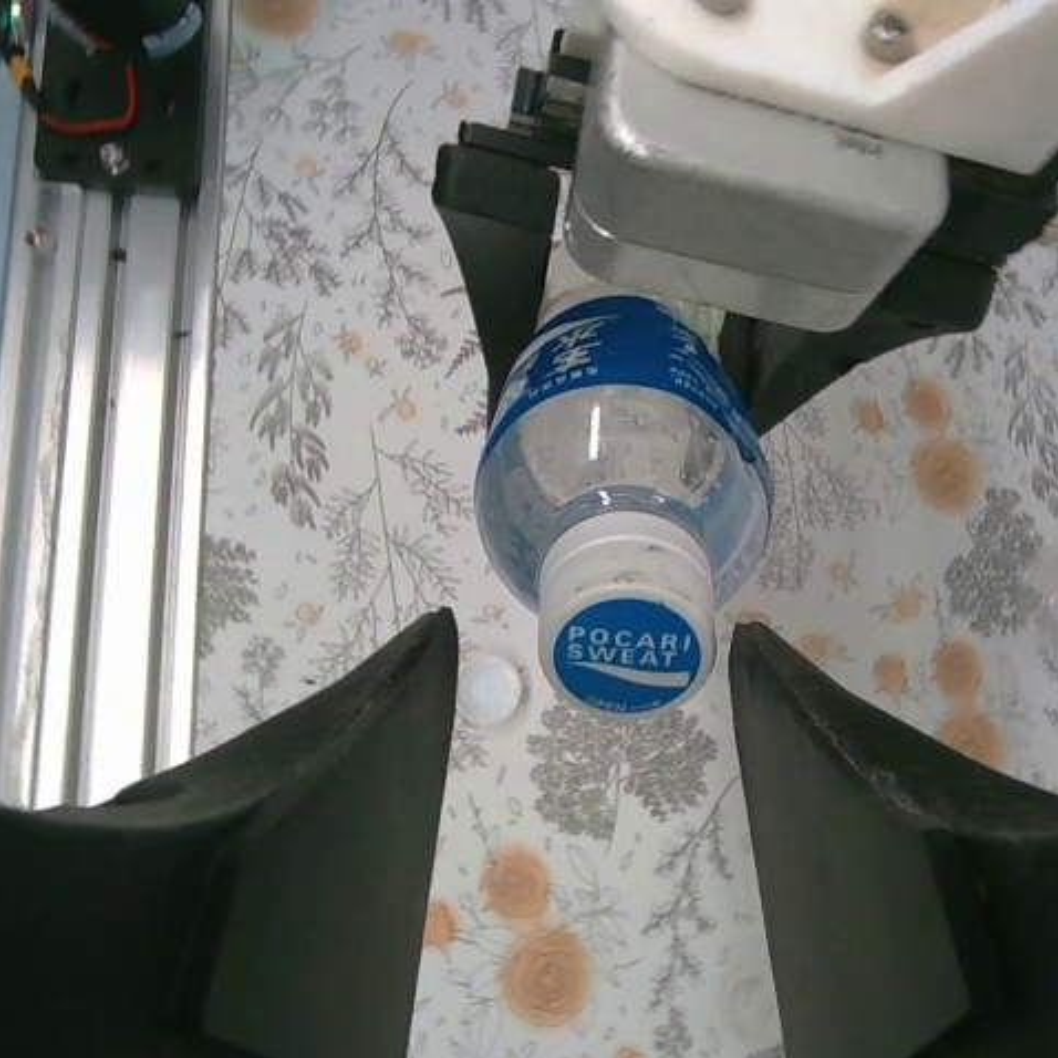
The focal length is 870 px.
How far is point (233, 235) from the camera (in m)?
0.422
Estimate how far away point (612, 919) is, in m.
0.390
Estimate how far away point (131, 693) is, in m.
0.368
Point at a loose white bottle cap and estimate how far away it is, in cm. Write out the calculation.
Pixel: (488, 691)
Edge pixels: (492, 656), (492, 724)
Size in the image = 724 - 656 = 68 px
True size: about 3.1 cm
Depth = focal length * true size / size in the image = 870 * 3.1 / 68 = 39.7 cm
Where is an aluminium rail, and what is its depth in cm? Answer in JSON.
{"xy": [91, 443], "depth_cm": 38.8}
